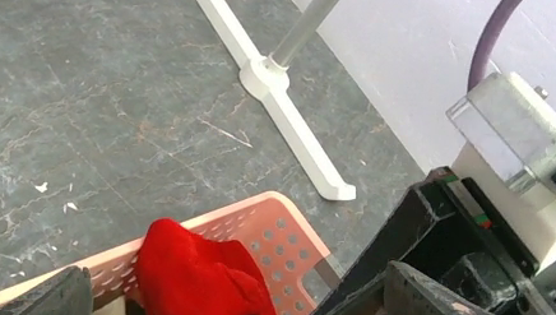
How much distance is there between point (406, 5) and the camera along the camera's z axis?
89.9 cm

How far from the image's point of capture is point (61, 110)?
0.458m

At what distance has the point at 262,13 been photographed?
2.809ft

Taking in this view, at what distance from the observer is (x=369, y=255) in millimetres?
259

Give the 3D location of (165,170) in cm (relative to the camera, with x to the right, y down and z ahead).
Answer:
(-10.2, 1.2, 49.2)

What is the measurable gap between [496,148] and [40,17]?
1.511 feet

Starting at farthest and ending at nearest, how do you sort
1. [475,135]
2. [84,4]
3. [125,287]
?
[84,4] → [125,287] → [475,135]

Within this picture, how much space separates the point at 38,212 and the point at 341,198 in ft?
1.117

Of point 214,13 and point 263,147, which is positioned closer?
point 263,147

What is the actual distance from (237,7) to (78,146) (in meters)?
0.438

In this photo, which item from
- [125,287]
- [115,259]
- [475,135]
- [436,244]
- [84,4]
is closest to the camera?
[475,135]

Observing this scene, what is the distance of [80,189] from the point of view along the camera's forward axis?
0.416 metres

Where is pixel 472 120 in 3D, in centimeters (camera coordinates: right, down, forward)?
(6.9, -1.3, 20.4)

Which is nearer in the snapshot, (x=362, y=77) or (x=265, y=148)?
(x=265, y=148)

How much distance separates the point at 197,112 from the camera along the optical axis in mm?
581

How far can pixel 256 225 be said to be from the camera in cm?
43.2

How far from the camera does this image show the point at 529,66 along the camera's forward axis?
2.619 ft

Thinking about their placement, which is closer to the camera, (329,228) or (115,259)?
(115,259)

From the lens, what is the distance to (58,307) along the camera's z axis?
4.51 inches

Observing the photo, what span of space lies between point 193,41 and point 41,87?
24.4cm

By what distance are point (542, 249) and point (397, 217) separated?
6.0 cm

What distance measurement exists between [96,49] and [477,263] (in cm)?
43.7

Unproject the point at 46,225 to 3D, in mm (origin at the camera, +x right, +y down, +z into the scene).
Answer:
(-164, 48, 377)
